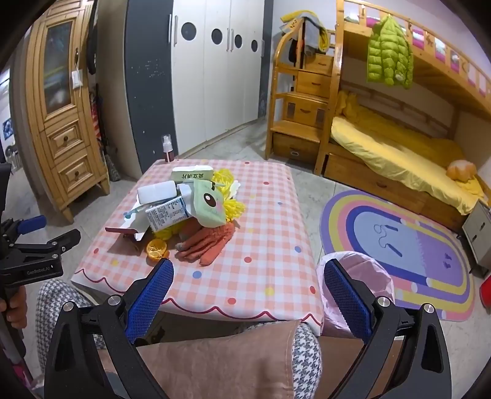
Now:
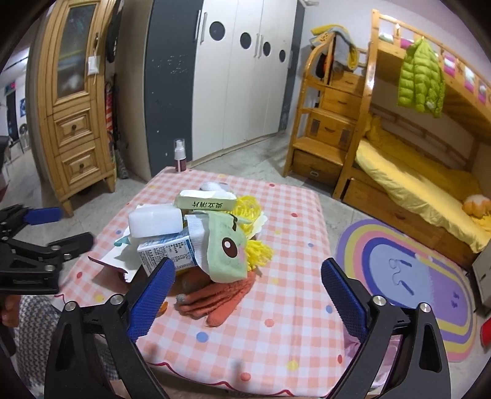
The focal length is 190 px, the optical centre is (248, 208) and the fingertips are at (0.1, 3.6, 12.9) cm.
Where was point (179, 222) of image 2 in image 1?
[173, 190]
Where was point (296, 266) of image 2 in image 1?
[268, 219]
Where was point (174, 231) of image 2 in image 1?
[170, 196]
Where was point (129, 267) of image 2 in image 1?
[139, 231]
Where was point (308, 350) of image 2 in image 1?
[281, 280]
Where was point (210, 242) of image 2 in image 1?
[195, 196]
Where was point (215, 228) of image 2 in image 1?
[198, 187]
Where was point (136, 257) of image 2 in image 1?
[144, 220]
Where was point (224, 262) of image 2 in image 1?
[206, 209]
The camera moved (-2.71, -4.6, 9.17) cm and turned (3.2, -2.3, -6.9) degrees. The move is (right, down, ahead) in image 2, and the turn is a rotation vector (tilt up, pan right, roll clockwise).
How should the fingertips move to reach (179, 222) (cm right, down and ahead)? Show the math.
Same point in image 1: (173, 190)
Lens distortion: too large to triangulate
Estimated depth ~ 21.9 cm
Right of the camera ~ -8.3 cm
Down from the camera ~ 1.7 cm
From the fingertips = (right, down, depth) - fingertips = (-8.3, 1.7, 21.9) - (0.1, 3.6, 12.9) = (-8.4, -1.9, 9.0) cm
Would the fingertips close on that exact spot? no
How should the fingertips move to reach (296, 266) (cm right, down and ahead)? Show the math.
Same point in image 1: (268, 219)
Lens distortion: too large to triangulate
Estimated depth ~ 29.6 cm
Right of the camera ~ 8.0 cm
Down from the camera ~ 9.6 cm
From the fingertips = (right, down, depth) - fingertips = (8.0, 9.6, 29.6) - (0.1, 3.6, 12.9) = (7.9, 6.0, 16.7) cm
Would the fingertips close on that exact spot? no
